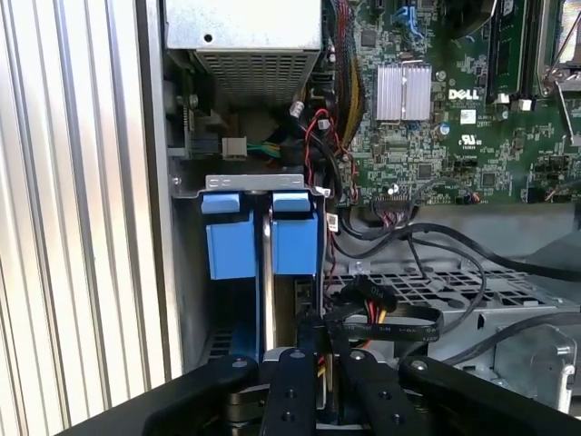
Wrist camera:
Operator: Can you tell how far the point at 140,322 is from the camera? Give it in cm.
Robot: 32.6 cm
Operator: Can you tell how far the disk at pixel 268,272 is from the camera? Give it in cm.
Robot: 17.6 cm
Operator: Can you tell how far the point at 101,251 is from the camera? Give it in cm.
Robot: 31.4 cm
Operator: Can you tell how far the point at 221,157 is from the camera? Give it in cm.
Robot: 20.7 cm
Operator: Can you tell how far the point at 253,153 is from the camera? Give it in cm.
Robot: 22.5 cm
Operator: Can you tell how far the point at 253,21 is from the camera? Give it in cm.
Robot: 14.3 cm
